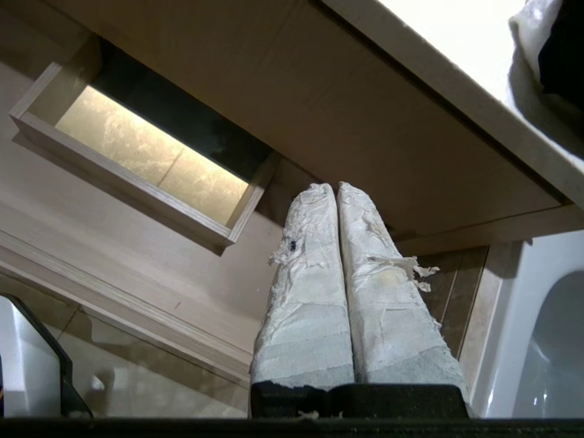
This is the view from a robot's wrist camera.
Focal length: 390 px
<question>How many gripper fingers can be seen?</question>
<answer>There are two gripper fingers.</answer>
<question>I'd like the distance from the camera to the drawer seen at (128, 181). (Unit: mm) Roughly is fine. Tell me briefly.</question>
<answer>It's 635 mm away.</answer>
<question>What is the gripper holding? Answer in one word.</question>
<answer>Nothing</answer>
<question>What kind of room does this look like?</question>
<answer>A bathroom</answer>
